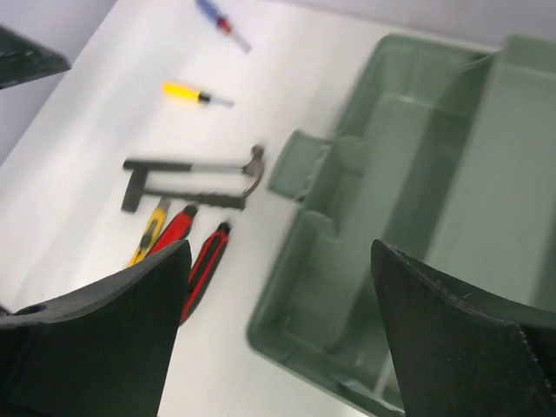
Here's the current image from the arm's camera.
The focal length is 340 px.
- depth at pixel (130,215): 0.556 meters.
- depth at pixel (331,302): 0.450 meters.
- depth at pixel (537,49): 0.344 meters.
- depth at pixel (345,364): 0.423 meters.
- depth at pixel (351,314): 0.441 meters.
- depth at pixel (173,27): 0.680 meters.
